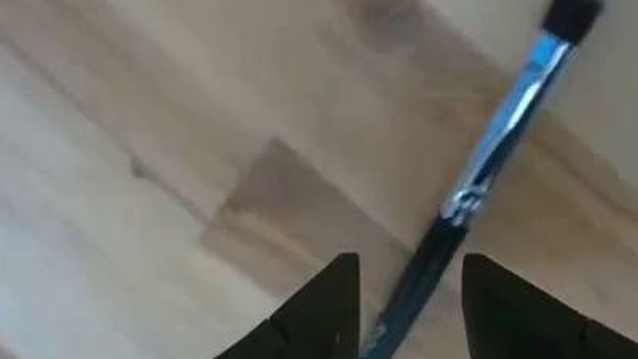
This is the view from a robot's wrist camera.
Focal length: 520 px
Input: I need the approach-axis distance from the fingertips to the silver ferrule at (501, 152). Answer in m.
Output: 0.007m.
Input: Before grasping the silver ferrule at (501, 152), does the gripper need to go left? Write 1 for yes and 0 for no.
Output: 0
